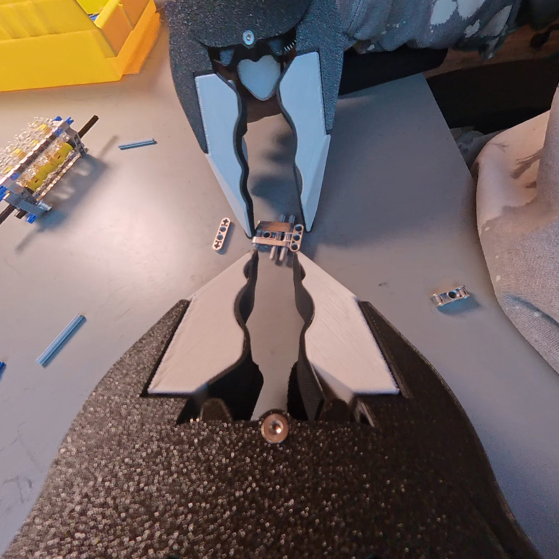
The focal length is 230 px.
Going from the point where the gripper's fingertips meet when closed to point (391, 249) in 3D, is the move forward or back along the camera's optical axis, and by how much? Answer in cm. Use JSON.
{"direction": "forward", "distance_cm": 2.4}

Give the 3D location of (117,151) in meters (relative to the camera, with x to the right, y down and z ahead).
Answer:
(-0.175, -0.139, 0.253)

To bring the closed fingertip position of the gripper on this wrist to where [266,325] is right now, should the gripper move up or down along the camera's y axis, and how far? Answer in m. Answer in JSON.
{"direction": "down", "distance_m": 0.047}

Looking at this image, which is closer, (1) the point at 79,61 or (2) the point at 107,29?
(2) the point at 107,29

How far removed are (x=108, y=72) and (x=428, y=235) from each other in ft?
1.356

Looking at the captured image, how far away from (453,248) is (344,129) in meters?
0.154

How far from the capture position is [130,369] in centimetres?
6.9

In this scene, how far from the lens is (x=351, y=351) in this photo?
7.5 centimetres

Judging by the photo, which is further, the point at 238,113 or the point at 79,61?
the point at 79,61

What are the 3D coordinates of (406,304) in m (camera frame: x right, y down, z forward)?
(0.087, 0.017, 0.159)

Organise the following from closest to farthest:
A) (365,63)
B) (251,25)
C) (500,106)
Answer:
(251,25) → (365,63) → (500,106)

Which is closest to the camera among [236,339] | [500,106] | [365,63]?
[236,339]

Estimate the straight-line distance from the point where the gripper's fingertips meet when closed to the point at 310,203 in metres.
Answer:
0.049

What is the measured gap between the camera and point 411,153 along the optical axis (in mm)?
212

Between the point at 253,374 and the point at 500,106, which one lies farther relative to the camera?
the point at 500,106

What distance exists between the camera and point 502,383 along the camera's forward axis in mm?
136

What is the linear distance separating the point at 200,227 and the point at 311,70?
13.3cm

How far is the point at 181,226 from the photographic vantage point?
205 millimetres

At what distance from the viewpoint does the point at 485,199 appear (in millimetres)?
169

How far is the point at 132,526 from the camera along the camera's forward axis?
39 millimetres

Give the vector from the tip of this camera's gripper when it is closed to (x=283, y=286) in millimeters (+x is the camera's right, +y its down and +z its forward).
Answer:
(3, 19, 21)

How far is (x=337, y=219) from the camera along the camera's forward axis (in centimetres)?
19.2

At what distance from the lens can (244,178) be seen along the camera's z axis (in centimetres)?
16.4

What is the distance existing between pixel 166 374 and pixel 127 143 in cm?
28.3

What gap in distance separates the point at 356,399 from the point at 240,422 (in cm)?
3.1

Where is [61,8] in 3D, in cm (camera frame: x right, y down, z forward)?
(-22.0, -27.3, 23.6)

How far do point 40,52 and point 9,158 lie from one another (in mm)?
190
